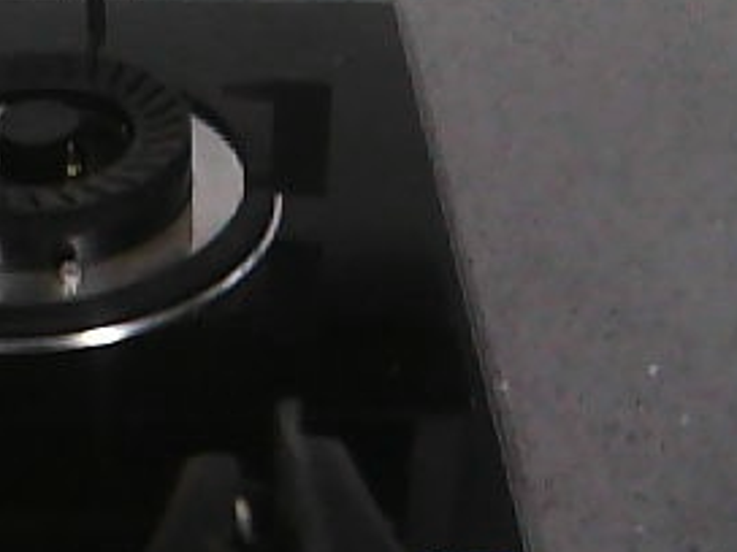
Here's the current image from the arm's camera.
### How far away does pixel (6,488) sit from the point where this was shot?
0.372 metres

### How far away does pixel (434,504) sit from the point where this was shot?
0.382 metres

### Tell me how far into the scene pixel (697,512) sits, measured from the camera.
0.397 metres

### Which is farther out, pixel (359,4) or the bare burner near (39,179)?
pixel (359,4)

